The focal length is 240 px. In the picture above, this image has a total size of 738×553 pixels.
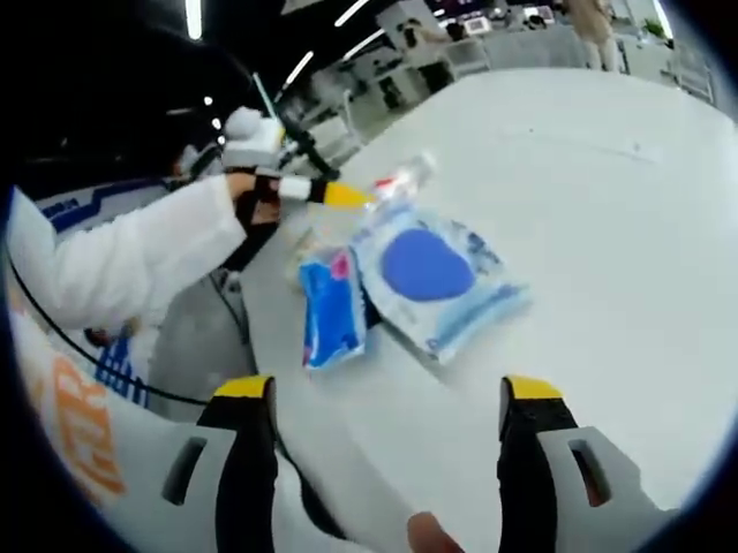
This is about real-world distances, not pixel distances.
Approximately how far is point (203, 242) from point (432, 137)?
48.7cm

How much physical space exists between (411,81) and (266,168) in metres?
4.212

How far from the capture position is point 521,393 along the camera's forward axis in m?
0.080

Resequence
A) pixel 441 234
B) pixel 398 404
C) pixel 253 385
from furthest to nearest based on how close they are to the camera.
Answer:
pixel 441 234 > pixel 398 404 > pixel 253 385

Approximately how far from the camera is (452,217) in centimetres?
29.7

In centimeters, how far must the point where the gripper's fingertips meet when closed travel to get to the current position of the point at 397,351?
10.1

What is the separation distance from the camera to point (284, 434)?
22.6 centimetres

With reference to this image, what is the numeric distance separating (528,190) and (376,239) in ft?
0.664

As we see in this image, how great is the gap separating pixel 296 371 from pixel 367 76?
179.93 inches

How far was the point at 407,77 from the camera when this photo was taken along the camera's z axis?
3109 mm

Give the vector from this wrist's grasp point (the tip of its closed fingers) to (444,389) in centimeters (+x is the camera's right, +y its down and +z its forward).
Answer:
(4.0, 4.4, 5.2)

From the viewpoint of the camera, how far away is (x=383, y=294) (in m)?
0.236

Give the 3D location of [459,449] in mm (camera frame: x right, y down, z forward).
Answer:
(58, 136, 141)

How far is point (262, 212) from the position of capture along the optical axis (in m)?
0.295

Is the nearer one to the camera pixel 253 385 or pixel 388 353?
pixel 253 385

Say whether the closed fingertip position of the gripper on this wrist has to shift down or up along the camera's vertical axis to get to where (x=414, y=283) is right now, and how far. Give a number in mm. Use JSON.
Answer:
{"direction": "up", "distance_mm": 42}

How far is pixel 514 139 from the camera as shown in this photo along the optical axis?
0.326 m

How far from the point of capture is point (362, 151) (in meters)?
0.668

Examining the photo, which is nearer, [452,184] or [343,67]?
[452,184]

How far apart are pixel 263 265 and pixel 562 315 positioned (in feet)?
1.919

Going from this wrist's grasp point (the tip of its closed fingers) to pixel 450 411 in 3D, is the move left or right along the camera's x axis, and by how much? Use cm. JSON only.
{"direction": "right", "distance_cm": 4.3}

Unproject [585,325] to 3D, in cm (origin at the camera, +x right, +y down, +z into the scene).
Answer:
(16.2, 4.4, 14.1)

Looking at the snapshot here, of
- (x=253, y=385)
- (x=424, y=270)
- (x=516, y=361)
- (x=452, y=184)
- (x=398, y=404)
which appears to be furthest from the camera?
(x=452, y=184)

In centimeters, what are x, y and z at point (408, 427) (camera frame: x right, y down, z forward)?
(2.2, 13.2, 17.3)

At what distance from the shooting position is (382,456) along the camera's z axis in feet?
0.542

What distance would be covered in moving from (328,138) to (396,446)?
203.6cm

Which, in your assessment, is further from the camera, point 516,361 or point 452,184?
point 452,184
